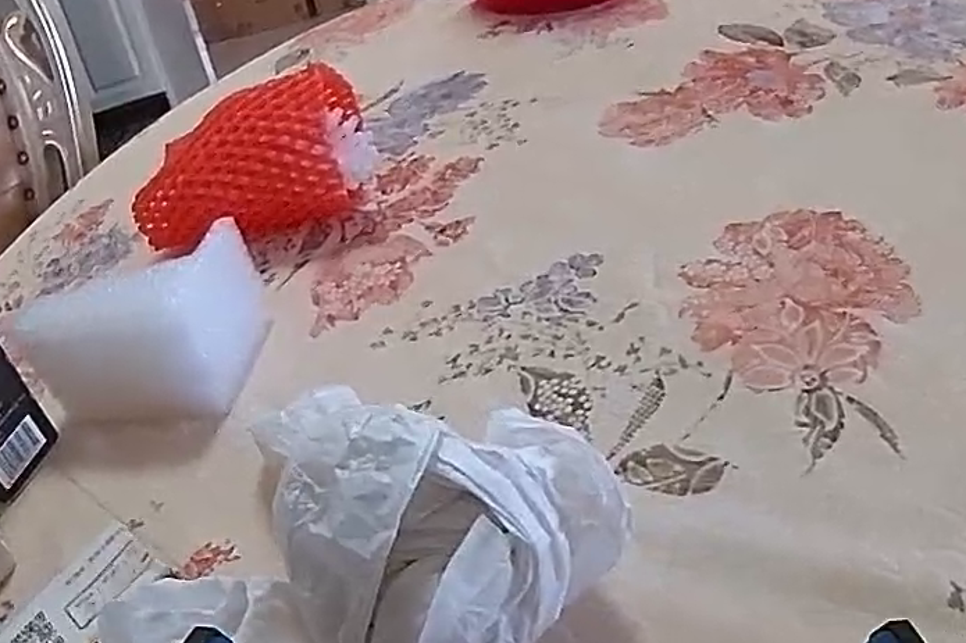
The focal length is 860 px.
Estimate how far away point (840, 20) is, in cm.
52.0
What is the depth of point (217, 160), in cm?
36.9
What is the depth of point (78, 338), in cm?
28.7
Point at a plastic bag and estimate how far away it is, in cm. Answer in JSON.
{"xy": [449, 553], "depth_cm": 18.1}
